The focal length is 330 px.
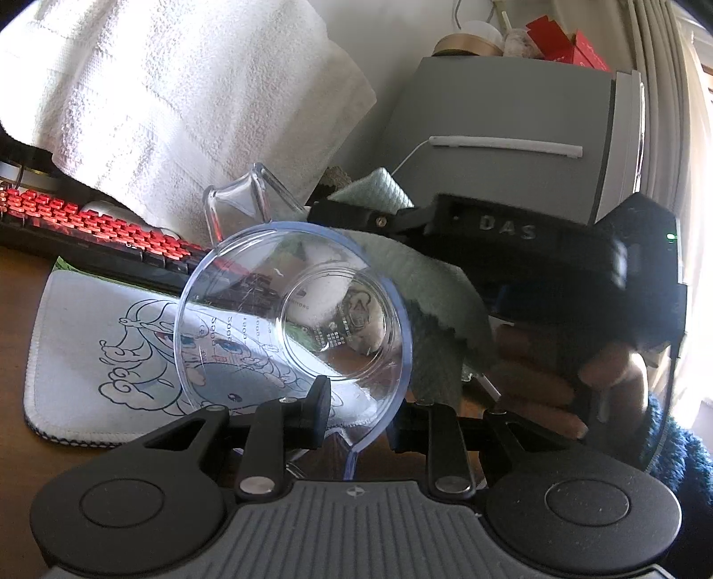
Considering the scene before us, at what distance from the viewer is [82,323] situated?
128 mm

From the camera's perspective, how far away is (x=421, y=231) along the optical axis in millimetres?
126

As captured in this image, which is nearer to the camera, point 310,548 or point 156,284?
point 310,548

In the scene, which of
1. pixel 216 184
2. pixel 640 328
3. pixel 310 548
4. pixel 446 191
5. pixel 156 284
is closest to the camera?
pixel 310 548

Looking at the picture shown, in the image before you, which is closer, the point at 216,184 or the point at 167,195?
the point at 167,195

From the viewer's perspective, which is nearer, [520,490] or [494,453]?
[520,490]

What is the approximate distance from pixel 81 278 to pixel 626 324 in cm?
31.7

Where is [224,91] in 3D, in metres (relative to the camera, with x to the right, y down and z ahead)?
(-0.176, -0.288, 0.341)

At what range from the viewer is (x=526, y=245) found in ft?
0.333

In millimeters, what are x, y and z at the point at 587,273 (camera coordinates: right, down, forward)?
(79, -12, 94)

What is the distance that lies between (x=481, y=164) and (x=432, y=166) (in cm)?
9.7

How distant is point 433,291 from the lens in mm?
131

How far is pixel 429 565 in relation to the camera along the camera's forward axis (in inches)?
1.56

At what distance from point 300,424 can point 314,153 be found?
1.662 feet

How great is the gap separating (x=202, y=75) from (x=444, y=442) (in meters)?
0.445

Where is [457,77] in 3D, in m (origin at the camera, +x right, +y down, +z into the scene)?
(0.219, -0.512, 0.572)

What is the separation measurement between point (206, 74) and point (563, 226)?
424mm

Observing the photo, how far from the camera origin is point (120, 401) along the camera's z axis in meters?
0.096

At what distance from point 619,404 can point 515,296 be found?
0.263ft

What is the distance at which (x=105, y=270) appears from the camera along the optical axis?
20.9 centimetres

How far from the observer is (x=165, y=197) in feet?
1.160

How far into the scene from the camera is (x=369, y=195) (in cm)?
15.9

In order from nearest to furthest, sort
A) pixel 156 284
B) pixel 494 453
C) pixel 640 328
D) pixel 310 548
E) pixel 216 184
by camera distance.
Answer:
pixel 310 548, pixel 494 453, pixel 640 328, pixel 156 284, pixel 216 184
